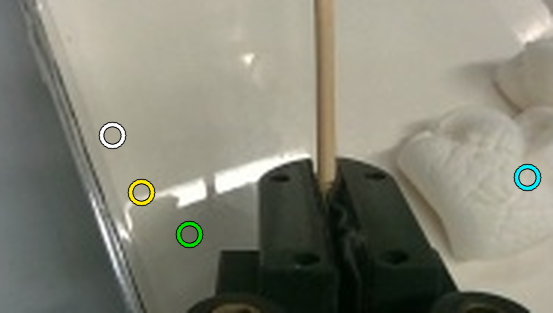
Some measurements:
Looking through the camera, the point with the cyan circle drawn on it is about 12.3 centimetres away.
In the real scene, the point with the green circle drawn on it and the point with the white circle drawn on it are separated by 2.3 centimetres, point to point.
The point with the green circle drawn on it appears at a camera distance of 11.1 centimetres.
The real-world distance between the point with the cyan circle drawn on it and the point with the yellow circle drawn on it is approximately 7.1 centimetres.
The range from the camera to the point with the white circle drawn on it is 11.5 centimetres.
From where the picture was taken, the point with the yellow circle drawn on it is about 11.2 centimetres away.
